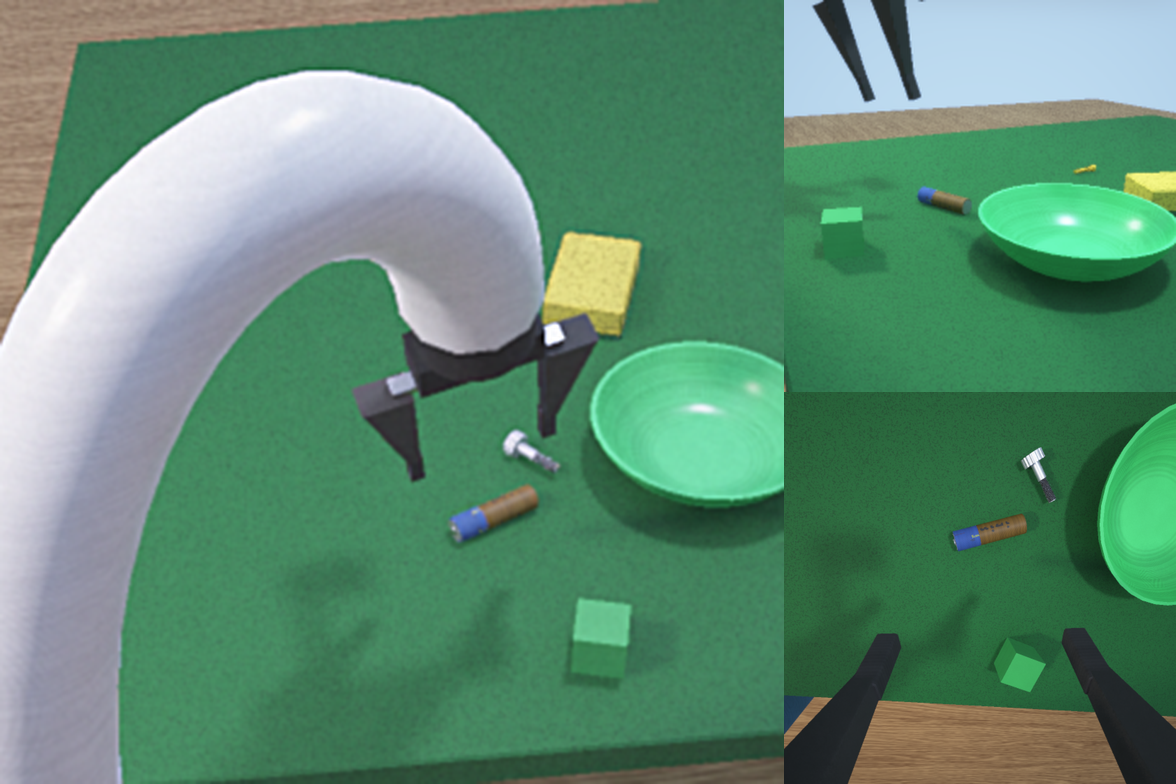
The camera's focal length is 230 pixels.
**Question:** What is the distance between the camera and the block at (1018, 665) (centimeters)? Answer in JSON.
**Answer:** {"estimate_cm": 21.8}

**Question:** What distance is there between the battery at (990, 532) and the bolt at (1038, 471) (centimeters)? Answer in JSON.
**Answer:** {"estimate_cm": 6.7}

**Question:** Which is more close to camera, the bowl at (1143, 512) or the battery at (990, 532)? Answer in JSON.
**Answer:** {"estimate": "battery"}

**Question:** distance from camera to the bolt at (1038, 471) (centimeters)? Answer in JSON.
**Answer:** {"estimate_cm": 19.8}

